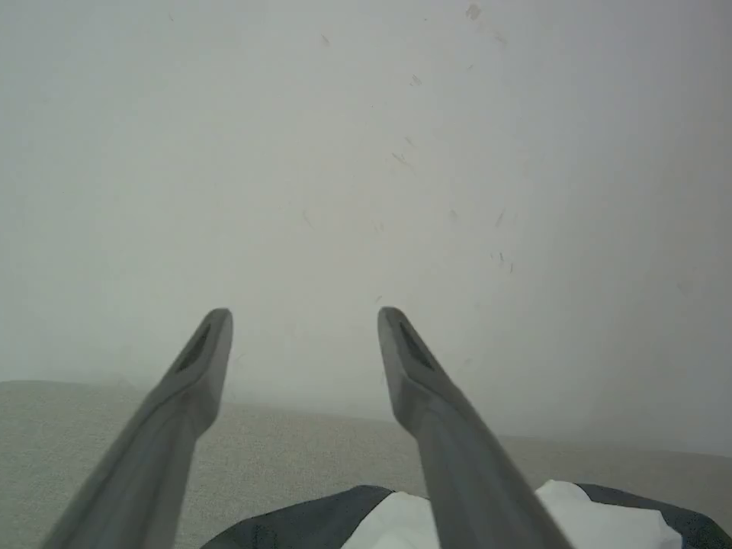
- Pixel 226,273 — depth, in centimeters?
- The camera is 51.6 centimeters from pixel 226,273.
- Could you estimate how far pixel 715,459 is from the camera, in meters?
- Roughly 0.499 meters from the viewpoint.
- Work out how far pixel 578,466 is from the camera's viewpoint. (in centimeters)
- Looks like 42.9 centimeters.
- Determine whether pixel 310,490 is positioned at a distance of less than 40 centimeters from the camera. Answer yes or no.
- yes
